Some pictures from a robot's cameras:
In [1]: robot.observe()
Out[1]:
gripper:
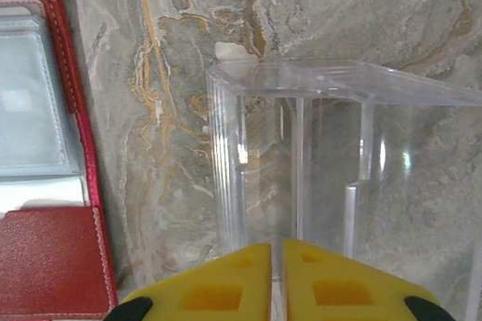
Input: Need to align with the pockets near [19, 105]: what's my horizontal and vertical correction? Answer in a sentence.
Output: Along its own axes, the gripper should go toward the pockets near [19, 105] by 3.9 in to the left and 0.6 in up.
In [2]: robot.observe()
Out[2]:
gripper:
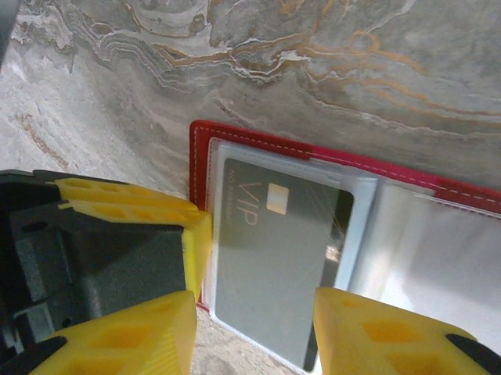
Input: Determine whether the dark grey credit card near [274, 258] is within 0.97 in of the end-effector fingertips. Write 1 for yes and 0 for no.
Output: 0
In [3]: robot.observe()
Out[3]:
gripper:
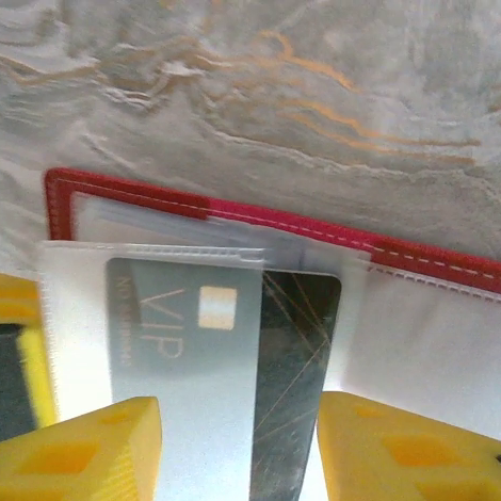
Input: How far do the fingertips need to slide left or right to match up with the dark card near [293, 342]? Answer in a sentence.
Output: The side-to-side move that centers the gripper on the dark card near [293, 342] is 0.5 in to the right.
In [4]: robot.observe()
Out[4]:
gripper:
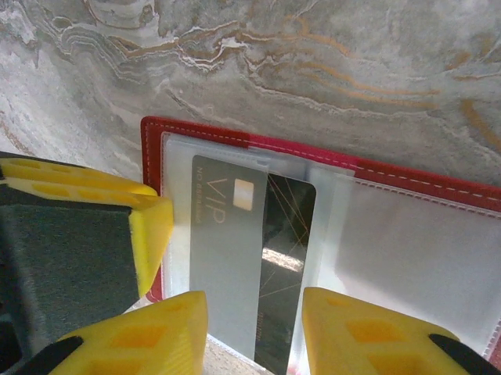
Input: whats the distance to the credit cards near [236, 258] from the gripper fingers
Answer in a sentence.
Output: The distance separating the credit cards near [236, 258] from the fingertips is 1.4 in.
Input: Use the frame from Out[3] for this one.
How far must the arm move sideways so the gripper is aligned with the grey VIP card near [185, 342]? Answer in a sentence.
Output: Taken left-right from the claw, the grey VIP card near [185, 342] is located 0.5 in to the left.
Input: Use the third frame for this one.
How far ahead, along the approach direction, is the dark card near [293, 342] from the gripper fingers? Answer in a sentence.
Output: For the fingertips to be even with the dark card near [293, 342], the arm must advance 0.6 in.
